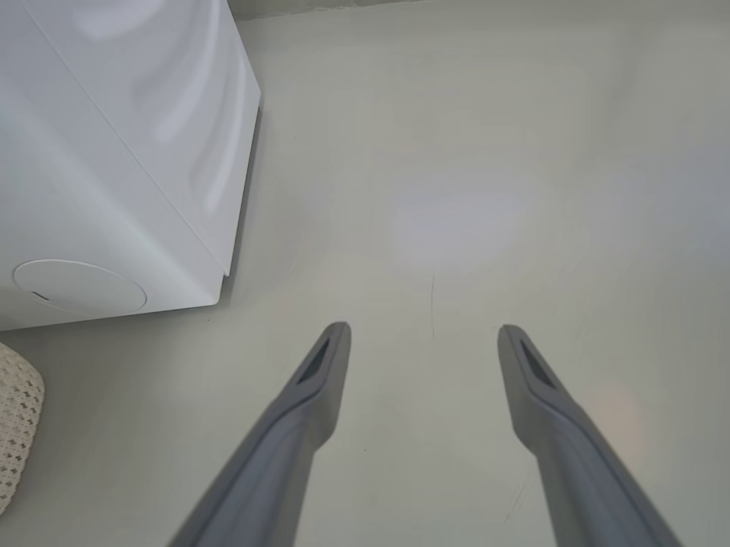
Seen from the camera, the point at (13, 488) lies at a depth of 361mm.
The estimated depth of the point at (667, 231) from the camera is 403mm.
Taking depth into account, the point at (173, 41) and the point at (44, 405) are 386mm apart.
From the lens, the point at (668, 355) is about 329mm away.
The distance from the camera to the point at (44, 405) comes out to 413mm.
